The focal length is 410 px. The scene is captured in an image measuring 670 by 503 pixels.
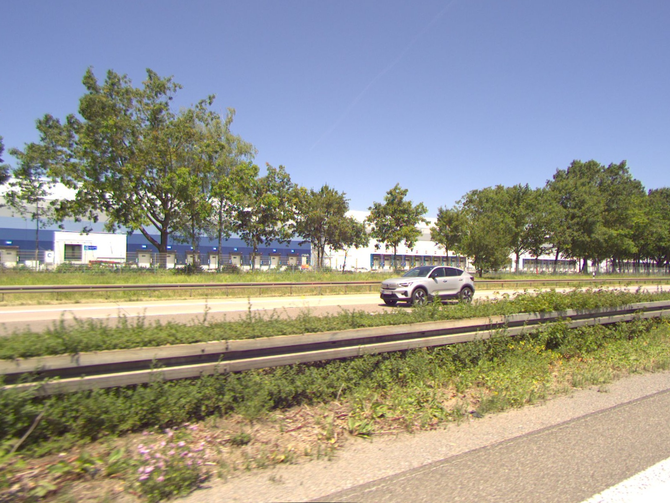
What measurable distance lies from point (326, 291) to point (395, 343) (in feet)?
66.7

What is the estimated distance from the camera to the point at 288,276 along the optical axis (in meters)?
29.9

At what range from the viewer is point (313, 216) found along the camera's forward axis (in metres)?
47.9

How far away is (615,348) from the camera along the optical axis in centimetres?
682

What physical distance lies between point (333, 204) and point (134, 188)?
1996 cm

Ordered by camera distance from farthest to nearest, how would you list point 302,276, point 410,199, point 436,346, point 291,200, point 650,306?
point 410,199 → point 291,200 → point 302,276 → point 650,306 → point 436,346

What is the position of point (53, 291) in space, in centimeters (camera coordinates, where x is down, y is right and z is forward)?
(176, -1280, 1821)

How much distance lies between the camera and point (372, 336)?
189 inches

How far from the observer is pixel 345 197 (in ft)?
151

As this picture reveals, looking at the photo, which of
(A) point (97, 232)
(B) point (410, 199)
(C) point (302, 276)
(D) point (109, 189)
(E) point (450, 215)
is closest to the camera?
(C) point (302, 276)

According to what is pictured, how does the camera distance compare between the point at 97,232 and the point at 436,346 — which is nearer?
the point at 436,346

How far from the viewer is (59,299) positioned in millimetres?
17613

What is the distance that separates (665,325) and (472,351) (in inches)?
218

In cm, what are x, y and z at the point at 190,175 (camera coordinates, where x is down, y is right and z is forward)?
(-587, -1172, 3286)

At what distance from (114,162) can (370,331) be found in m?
36.7

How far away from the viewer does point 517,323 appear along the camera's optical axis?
19.7 feet

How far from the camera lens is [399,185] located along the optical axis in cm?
4945

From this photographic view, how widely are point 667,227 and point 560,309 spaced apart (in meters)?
97.0

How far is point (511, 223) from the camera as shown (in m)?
61.1

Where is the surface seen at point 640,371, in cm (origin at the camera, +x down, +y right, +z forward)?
(163, 430, 600)

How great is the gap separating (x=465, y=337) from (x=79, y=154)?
34.3m

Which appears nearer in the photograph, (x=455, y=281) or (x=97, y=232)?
(x=455, y=281)
